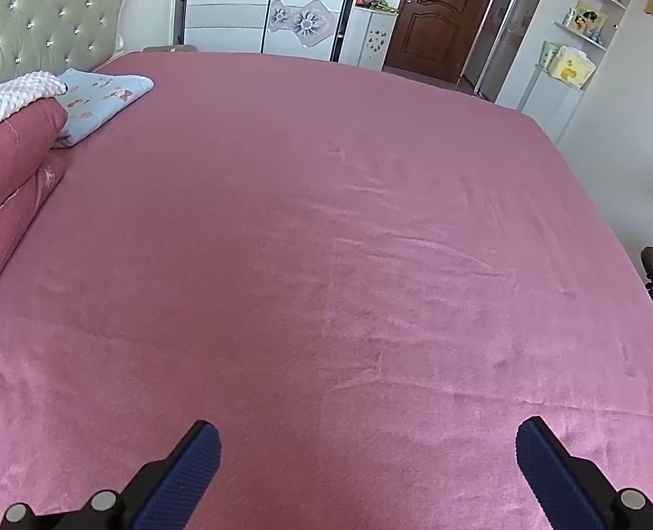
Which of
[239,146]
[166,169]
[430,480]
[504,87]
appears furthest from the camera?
[504,87]

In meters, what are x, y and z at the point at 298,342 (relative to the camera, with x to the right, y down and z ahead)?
(-0.041, 0.111, 0.522)

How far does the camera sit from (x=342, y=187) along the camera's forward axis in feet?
2.617

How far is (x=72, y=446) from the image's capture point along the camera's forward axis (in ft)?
1.182

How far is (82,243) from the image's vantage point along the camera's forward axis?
605 millimetres

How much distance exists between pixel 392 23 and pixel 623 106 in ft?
5.950

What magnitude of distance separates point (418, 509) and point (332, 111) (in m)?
1.074

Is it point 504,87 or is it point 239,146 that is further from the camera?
point 504,87

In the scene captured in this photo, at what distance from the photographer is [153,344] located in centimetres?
49.3

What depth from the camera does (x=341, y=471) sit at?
396 mm

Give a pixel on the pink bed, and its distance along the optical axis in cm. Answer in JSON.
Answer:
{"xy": [343, 256], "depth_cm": 65.4}

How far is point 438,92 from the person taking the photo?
1474 mm

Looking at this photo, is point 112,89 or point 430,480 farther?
point 112,89

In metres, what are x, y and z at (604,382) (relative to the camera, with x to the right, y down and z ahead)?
(0.526, 0.207, 0.524)

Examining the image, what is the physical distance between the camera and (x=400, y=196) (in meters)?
0.810

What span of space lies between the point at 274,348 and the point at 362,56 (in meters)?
2.635

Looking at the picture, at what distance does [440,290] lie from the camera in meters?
0.629

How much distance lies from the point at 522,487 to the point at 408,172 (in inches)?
29.22
